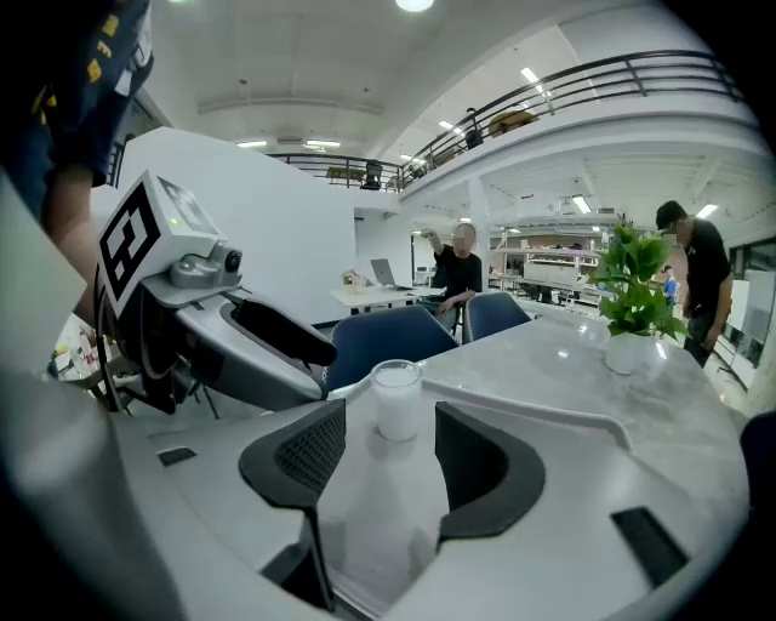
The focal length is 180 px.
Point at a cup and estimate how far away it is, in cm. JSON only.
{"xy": [397, 394], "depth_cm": 17.4}
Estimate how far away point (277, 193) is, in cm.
208.1
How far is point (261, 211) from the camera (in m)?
2.040
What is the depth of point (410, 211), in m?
5.036
